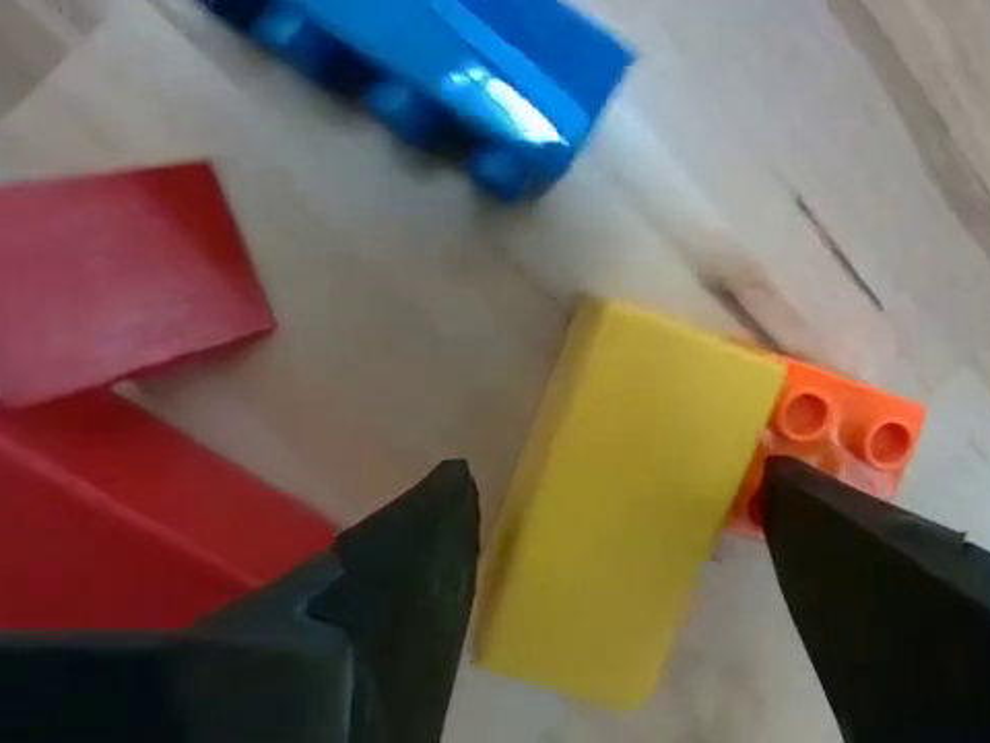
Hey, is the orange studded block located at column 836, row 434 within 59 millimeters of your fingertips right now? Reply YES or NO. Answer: YES.
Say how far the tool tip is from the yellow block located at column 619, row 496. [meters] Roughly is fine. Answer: 0.01 meters in a straight line.
